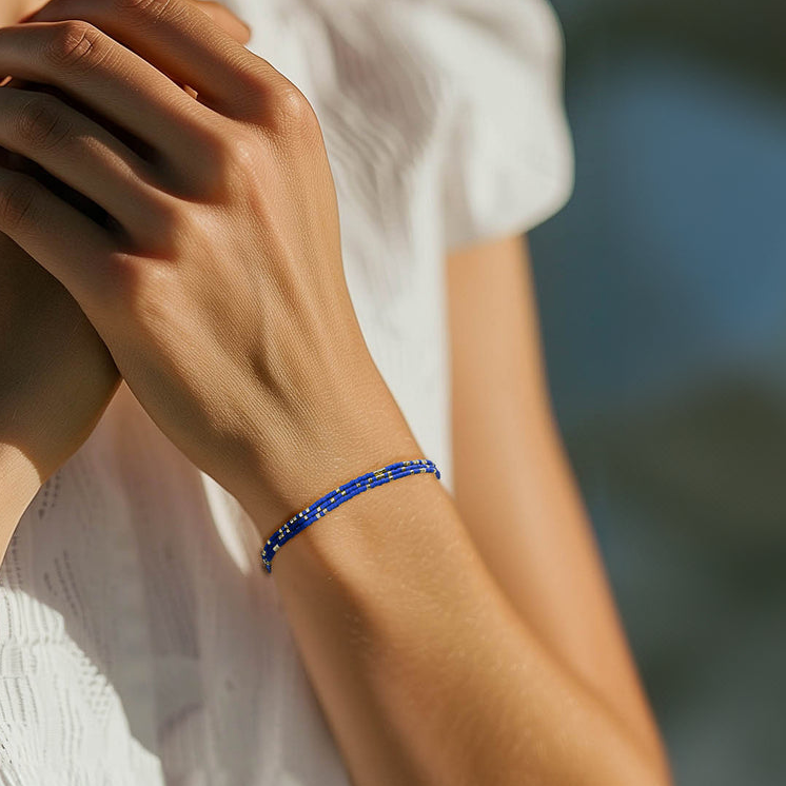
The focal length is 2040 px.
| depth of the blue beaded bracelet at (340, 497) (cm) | 59.9 |
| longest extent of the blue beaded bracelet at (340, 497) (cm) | 5.6 |
